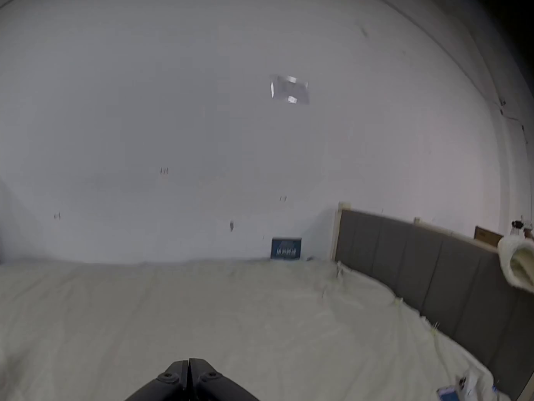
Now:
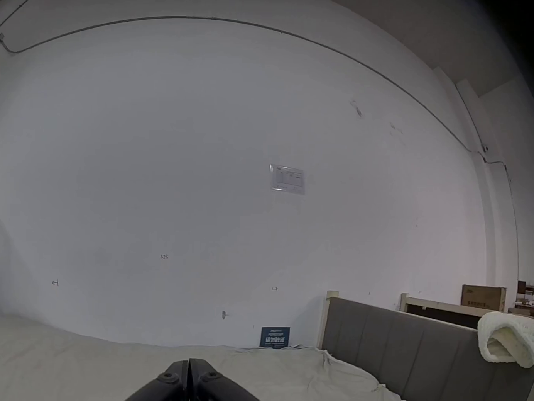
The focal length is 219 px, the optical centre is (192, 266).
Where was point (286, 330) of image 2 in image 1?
[298, 242]
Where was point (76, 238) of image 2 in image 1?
[72, 166]
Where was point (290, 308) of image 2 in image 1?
[300, 218]
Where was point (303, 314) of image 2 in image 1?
[315, 225]
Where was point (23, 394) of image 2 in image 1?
[28, 323]
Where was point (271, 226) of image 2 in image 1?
[275, 133]
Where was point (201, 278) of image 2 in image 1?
[204, 189]
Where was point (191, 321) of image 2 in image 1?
[198, 234]
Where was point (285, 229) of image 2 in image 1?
[291, 136]
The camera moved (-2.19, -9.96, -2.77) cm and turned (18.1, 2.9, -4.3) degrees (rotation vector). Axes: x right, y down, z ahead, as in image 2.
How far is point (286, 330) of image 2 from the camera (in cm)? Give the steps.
Same point in image 1: (298, 242)
Lens distortion: too large to triangulate
Estimated depth ≈ 114.5 cm
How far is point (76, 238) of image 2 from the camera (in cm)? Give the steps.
Same point in image 1: (72, 166)
Lens distortion: too large to triangulate
Estimated depth ≈ 112.3 cm
